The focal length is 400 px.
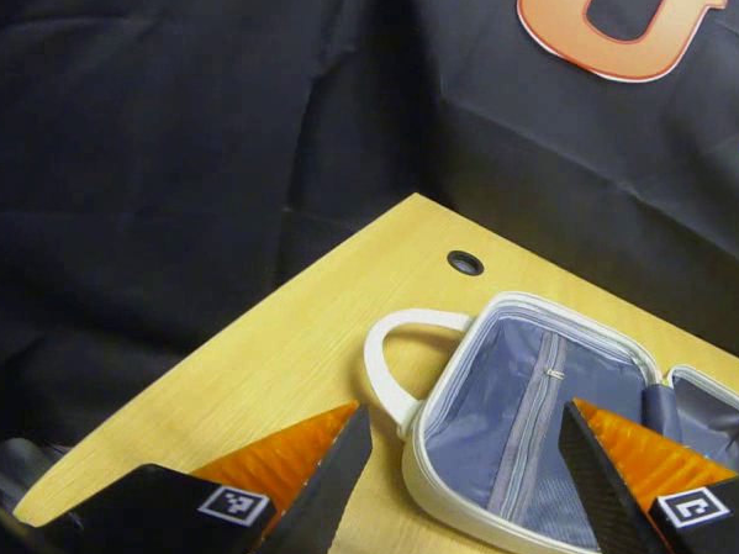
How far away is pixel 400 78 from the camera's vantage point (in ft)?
1.689

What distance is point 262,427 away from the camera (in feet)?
0.756

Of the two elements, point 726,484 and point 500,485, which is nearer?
point 726,484

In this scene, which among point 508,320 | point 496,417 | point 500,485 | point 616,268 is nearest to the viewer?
point 500,485

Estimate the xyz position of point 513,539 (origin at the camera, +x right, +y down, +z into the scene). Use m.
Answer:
(0.060, 0.159, 0.151)

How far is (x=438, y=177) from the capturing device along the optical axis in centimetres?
57.8

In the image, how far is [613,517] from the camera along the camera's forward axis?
6.9cm

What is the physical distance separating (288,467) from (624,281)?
0.601m

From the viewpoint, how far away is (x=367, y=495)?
0.692ft

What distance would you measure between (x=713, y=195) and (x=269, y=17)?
0.708 metres

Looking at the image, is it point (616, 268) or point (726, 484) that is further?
point (616, 268)

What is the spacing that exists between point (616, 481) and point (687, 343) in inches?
23.93

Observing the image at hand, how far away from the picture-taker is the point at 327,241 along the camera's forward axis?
2.275 feet

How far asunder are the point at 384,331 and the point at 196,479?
201 mm

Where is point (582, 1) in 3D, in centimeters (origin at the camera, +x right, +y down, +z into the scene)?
(26.2, -43.4, 34.9)

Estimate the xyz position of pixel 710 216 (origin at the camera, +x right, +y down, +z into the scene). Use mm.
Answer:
(492, -95, 406)

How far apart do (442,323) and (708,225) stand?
18.31 inches

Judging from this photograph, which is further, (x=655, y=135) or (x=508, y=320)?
(x=655, y=135)

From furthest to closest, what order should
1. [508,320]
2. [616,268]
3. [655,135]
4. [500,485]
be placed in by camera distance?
1. [616,268]
2. [655,135]
3. [508,320]
4. [500,485]

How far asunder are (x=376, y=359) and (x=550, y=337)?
0.589ft

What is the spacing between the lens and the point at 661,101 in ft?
1.219

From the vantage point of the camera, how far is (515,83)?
45.3cm

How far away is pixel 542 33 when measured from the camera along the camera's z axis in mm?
400
